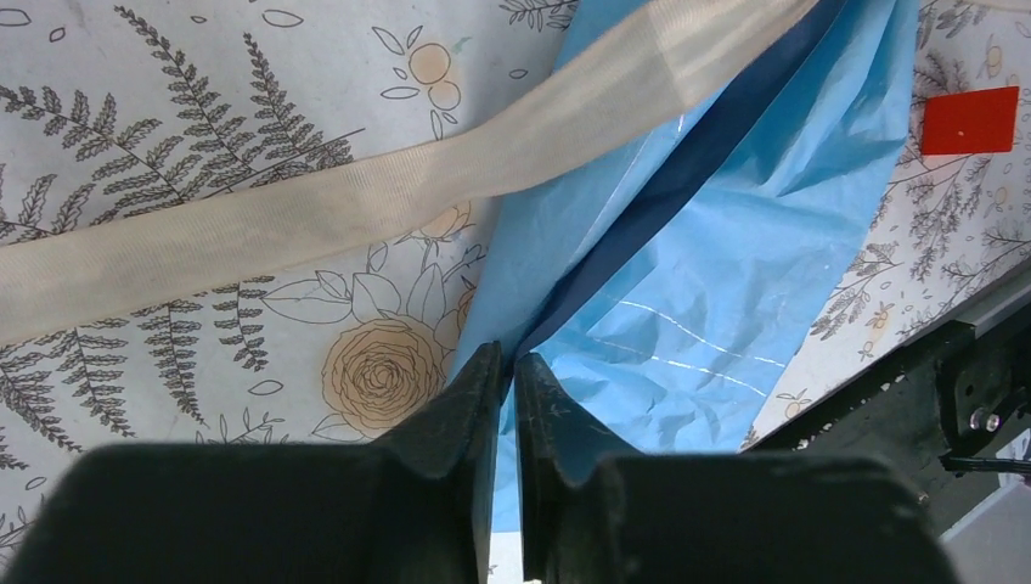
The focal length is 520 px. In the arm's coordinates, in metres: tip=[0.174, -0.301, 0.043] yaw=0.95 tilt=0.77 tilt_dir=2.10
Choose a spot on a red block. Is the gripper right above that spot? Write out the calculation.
Red block: at (968, 118)
Where the gripper would land: (476, 335)
Offset right in the picture ≈ 0.210 m
Offset up in the picture ≈ 0.080 m
Picture right, in the arm's axes = (cos(yaw), sin(yaw)) = (cos(0.95), sin(0.95)) = (0.582, 0.813)
Picture up, in the arm's axes = (-sin(yaw), cos(yaw)) = (-0.813, 0.582)
Move = offset right × picture right + offset up × picture up = 0.210 × (0.582, 0.813) + 0.080 × (-0.813, 0.582) = (0.057, 0.217) m
Target = tip + move = (0.174, -0.301) + (0.057, 0.217) = (0.231, -0.084) m
Length of the move = √(0.057² + 0.217²) = 0.224 m
Lined up (within 0.02 m)? 0.224 ≥ 0.02, so no
